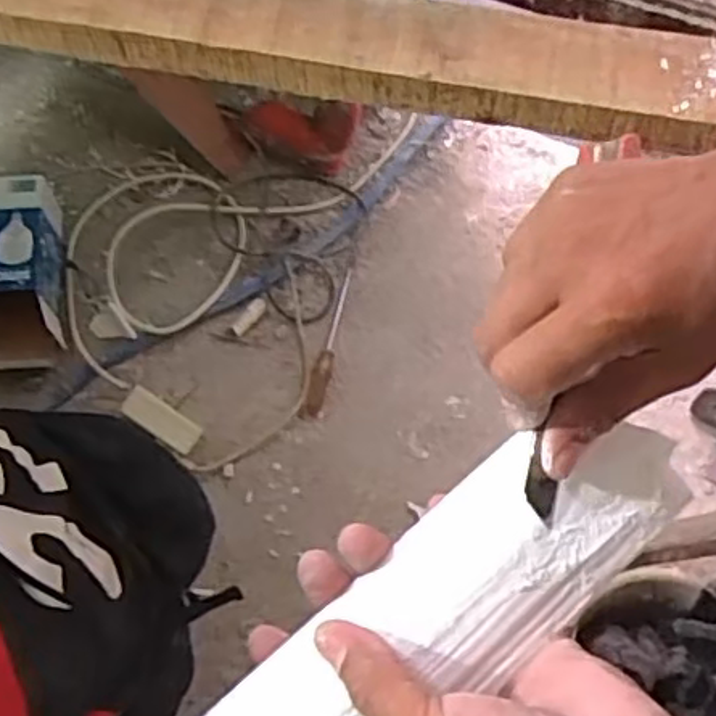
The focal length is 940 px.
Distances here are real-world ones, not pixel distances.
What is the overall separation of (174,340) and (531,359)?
3.227 feet

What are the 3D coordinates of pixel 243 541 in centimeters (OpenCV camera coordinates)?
(-14.7, 23.6, 120.6)

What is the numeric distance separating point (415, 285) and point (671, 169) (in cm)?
99.0

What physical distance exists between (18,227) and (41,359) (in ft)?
0.595

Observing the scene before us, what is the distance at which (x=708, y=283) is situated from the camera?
1.132 ft

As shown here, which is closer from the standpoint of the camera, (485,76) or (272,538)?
(485,76)

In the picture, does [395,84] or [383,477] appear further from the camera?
[383,477]

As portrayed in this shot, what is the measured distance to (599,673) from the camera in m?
0.349

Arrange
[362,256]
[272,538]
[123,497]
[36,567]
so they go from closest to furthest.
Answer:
[36,567], [123,497], [272,538], [362,256]

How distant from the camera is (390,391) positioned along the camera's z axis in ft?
4.228

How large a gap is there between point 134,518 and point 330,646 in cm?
54.4

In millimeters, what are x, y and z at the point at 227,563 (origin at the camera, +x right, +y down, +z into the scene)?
(-167, 264, 1198)

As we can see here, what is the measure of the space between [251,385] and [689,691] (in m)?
0.647

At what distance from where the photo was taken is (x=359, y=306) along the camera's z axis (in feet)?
4.359

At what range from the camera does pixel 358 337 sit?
131.1cm

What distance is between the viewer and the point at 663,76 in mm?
490

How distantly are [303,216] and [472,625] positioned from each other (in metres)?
1.040

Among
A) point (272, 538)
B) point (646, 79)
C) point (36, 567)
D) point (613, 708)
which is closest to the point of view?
point (613, 708)

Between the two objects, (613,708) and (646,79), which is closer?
(613,708)

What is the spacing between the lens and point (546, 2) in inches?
25.82

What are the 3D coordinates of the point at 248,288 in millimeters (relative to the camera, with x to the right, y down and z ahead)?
(-154, -97, 1315)

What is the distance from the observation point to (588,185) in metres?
0.372

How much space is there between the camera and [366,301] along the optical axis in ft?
4.370
